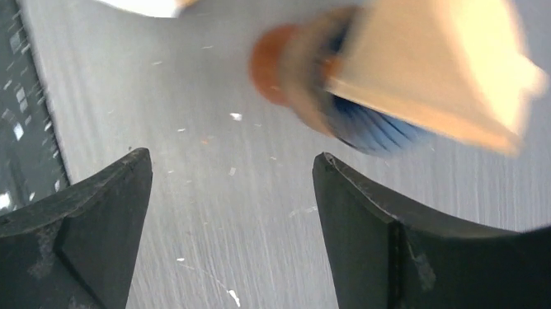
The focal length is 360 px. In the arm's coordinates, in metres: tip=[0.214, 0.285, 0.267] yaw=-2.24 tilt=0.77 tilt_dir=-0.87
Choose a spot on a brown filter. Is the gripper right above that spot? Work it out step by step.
Brown filter: pixel (429, 71)
Where the gripper would land: (192, 105)
Gap right in the image ≈ 0.122 m
Gap up in the image ≈ 0.038 m
Image right, in the arm's axes = (cos(yaw), sin(yaw)) = (cos(-2.24), sin(-2.24)) = (-0.620, -0.784)
Image up, in the arm's axes = (-sin(yaw), cos(yaw)) = (0.784, -0.620)
Move = gap right × image right + gap up × image up = 0.122 × (-0.620, -0.784) + 0.038 × (0.784, -0.620) = (-0.046, -0.119) m
New position = tip + move = (0.214, 0.285) + (-0.046, -0.119) = (0.168, 0.166) m
Length of the move = √((-0.046)² + (-0.119)²) = 0.128 m
Lined up (within 0.02 m)? 0.128 ≥ 0.02, so no
